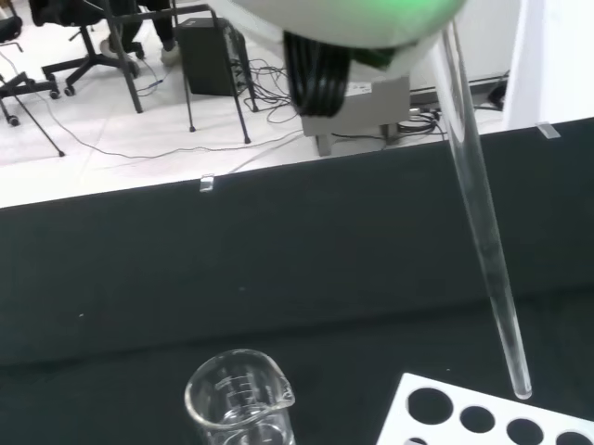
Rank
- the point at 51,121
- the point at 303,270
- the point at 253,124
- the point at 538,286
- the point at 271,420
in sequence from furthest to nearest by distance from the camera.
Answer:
the point at 51,121
the point at 253,124
the point at 303,270
the point at 538,286
the point at 271,420

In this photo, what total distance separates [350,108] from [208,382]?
197.9 centimetres

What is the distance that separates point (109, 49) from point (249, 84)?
1.202m

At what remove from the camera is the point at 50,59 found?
3693mm

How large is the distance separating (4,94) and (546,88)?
296.2 centimetres

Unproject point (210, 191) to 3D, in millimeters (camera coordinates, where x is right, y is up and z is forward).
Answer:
(-130, 46, 819)

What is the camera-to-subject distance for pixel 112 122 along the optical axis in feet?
9.692

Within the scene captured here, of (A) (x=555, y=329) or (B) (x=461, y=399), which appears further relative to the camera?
(A) (x=555, y=329)

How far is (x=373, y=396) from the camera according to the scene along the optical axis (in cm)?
49.4

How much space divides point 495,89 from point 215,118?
1333 millimetres

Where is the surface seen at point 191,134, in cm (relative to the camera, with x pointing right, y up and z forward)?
(-51.8, 42.6, 272.1)

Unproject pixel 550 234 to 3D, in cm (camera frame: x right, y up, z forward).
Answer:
(28.2, -1.2, 64.2)

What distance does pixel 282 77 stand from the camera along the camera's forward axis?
3171mm

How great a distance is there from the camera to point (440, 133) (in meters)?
2.403

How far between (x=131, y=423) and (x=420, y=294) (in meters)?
0.305

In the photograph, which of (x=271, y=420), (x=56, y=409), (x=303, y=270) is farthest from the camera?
(x=303, y=270)

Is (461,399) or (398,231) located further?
(398,231)

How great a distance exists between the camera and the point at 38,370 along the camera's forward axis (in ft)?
1.874

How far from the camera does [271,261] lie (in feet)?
2.187

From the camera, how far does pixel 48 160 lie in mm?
2670

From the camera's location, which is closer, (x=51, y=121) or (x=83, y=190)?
(x=83, y=190)

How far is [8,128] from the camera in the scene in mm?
3070

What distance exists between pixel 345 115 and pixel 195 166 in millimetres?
685
